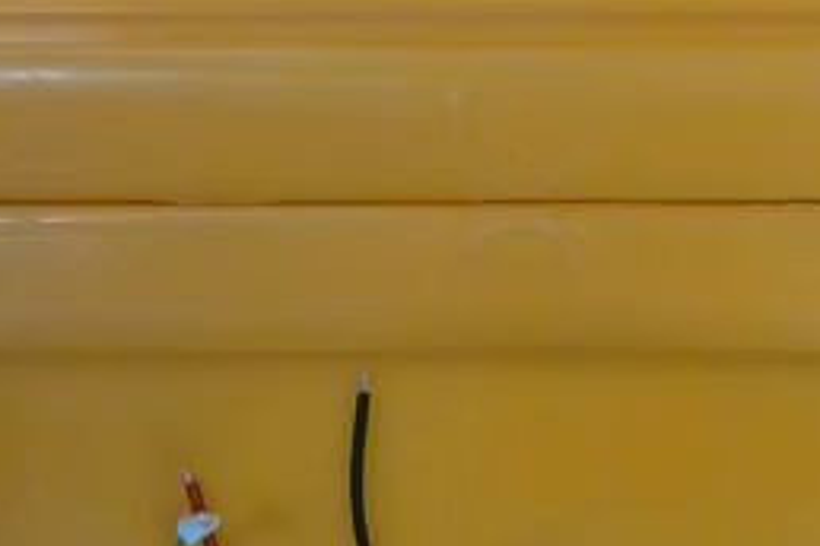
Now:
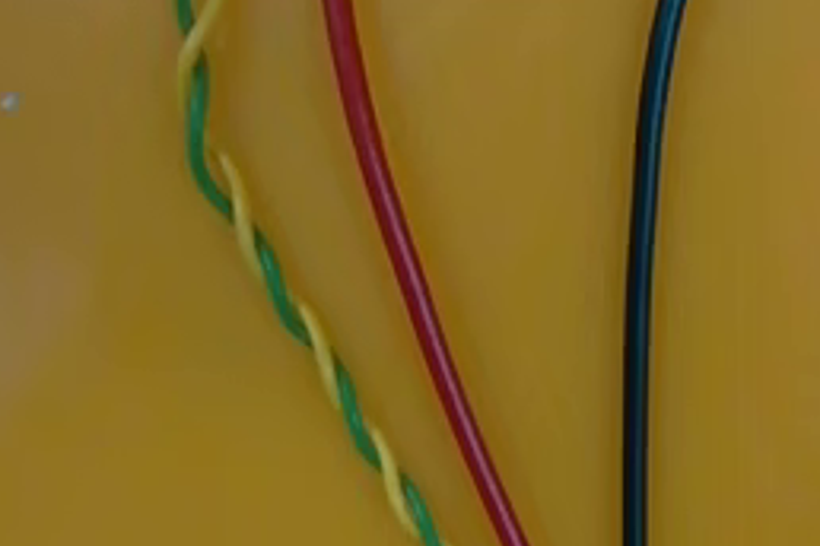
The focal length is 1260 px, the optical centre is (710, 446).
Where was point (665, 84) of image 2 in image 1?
out of view
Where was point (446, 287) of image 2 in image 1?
out of view
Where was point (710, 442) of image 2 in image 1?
out of view
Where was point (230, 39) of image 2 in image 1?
out of view
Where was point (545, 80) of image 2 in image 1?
out of view
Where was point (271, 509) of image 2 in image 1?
out of view
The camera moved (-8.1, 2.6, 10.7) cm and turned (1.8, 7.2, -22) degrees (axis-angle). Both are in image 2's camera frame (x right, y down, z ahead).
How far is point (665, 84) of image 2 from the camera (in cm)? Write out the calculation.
Match in image 1: out of view, so can't triangulate
Depth ≈ 8.8 cm
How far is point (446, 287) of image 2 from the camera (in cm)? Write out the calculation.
Match in image 1: out of view, so can't triangulate
Depth ≈ 9.2 cm
